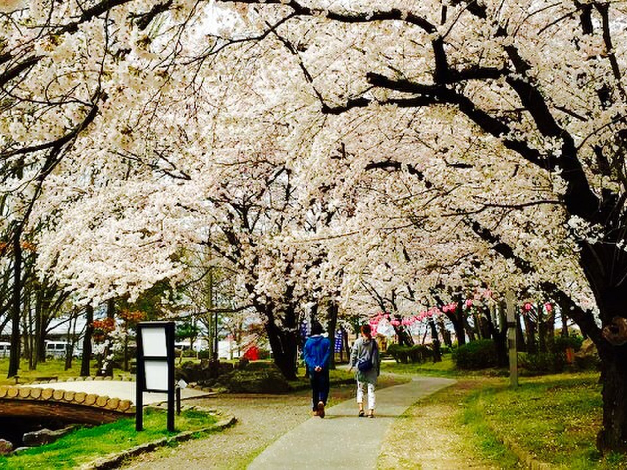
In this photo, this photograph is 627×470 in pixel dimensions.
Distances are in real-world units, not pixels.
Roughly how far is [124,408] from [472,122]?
8175 millimetres

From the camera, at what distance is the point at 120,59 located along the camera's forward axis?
3.94 m

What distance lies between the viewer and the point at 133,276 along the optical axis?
1428 cm

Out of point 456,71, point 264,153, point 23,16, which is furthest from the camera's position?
point 264,153

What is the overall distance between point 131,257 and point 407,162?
743cm

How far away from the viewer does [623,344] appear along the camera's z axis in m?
5.73

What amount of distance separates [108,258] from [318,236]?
7.24 metres

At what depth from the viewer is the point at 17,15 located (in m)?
3.64

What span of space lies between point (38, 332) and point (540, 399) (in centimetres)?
2374

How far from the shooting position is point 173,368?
9.09m

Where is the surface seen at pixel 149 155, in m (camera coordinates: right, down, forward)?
(-4.01, -1.94, 14.96)

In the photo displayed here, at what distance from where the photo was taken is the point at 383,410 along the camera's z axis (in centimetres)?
1096

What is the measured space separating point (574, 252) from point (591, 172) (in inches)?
37.5

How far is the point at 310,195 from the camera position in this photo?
1221 centimetres

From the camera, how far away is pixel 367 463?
6.36 m

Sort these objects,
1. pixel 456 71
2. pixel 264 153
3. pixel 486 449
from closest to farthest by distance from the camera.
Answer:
1. pixel 456 71
2. pixel 486 449
3. pixel 264 153

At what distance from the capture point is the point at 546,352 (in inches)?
791

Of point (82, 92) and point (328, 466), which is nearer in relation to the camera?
point (82, 92)

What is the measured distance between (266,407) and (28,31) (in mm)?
9532

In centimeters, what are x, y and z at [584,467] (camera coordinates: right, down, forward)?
(232, 200, 523)

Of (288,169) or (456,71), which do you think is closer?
(456,71)

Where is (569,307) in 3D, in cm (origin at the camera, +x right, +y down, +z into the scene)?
(369, 105, 880)

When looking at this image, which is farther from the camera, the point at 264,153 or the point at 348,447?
the point at 264,153
